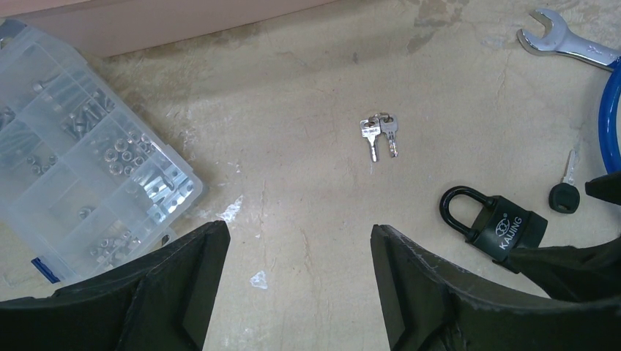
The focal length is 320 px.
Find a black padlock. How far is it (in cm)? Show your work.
Position in the image: (507, 228)
Opposite edges: (477, 246), (503, 196)
Apparent span = sqrt((503 - 477)^2 + (246 - 196)^2) = 56 px
True span ≈ 5.1 cm
Distance = focal length * true span / apparent span = 320 * 5.1 / 56 = 29.1 cm
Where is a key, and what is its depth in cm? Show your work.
Position in the image: (369, 124)
Opposite edges: (369, 119), (376, 161)
Apparent span = sqrt((376 - 369)^2 + (161 - 119)^2) = 43 px
True span ≈ 4.1 cm
Distance = focal length * true span / apparent span = 320 * 4.1 / 43 = 30.5 cm
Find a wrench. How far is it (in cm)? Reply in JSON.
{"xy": [562, 43], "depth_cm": 30.4}
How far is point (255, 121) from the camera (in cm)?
30.5
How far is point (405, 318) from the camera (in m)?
0.10
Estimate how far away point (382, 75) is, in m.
0.31
